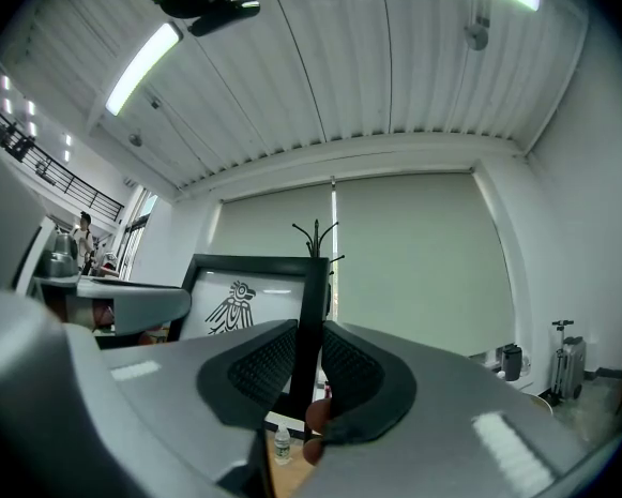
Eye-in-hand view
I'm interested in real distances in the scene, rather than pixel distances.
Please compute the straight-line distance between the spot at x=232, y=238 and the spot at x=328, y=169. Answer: Around 4.7ft.
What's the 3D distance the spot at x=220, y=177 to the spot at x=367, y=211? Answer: Around 6.8ft.
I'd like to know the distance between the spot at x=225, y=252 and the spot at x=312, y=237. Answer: Around 3.8ft.
